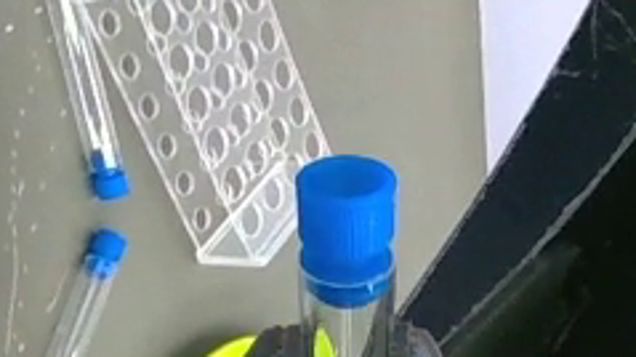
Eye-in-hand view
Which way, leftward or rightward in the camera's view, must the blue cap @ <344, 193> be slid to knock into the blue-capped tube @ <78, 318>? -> leftward
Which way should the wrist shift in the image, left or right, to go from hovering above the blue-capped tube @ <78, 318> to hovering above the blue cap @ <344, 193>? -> right
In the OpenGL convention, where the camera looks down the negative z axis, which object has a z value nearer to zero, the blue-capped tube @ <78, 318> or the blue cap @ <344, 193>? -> the blue cap
